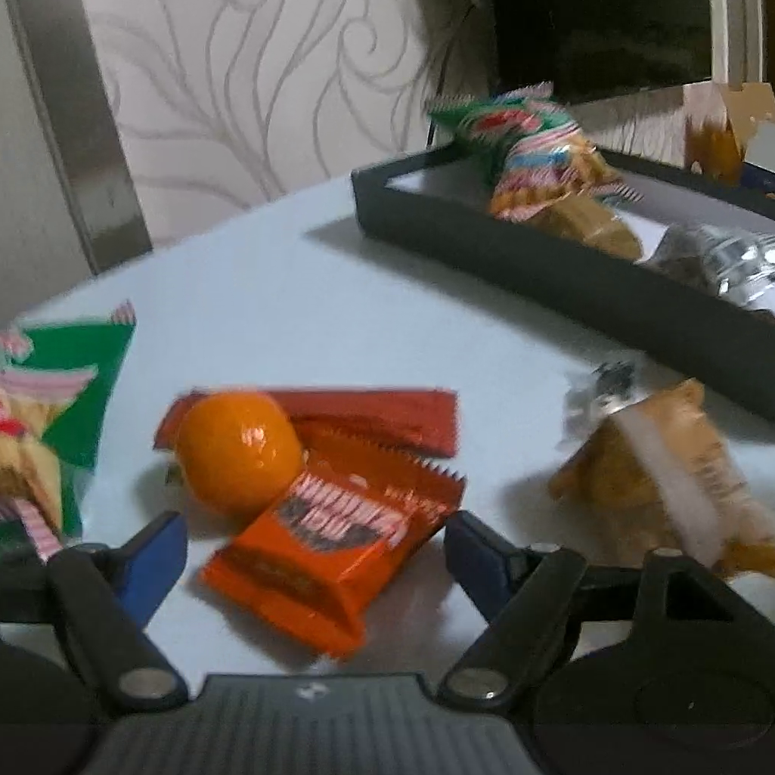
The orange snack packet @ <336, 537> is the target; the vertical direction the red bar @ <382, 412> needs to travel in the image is down.
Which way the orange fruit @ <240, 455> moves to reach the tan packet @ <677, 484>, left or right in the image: right.
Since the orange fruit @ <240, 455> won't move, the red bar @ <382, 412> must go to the left in the image to meet it.
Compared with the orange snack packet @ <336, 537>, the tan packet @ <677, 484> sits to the right in the photo.
